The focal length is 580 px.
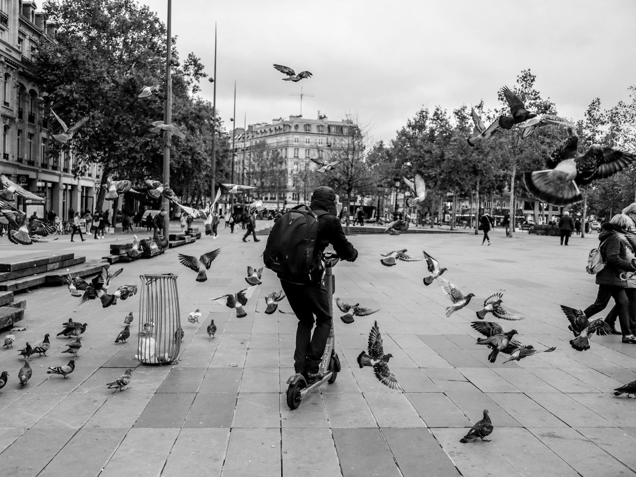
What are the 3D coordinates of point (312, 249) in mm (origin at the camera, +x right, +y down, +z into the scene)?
(-45, 85, 4637)

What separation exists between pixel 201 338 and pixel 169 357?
1.29m

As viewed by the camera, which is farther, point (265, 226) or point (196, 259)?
point (265, 226)

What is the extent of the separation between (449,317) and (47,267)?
26.3ft

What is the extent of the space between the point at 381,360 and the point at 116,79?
1331 inches

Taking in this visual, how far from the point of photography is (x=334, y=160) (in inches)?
1447

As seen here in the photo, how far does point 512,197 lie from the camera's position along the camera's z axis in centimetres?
2408

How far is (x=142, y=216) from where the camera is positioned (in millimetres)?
46627

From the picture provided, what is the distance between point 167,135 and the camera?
69.7 feet

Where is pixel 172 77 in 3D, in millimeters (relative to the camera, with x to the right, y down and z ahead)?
(-9923, -10973, 39471)

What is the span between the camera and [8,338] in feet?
21.3

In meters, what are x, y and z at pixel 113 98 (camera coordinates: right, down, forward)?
(-12.60, -8.58, 35.57)

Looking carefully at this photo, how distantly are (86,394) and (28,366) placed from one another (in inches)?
27.7

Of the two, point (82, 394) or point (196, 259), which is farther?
point (196, 259)

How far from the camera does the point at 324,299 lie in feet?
16.5

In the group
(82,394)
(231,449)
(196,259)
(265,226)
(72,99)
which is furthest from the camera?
(265,226)

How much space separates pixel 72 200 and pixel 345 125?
27.8 m

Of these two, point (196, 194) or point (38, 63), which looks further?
point (196, 194)

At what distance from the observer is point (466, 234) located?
43607 millimetres

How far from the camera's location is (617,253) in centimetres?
744

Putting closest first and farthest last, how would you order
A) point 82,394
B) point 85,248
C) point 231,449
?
point 231,449 → point 82,394 → point 85,248

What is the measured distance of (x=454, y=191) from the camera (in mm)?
50501

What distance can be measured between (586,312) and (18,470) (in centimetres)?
701
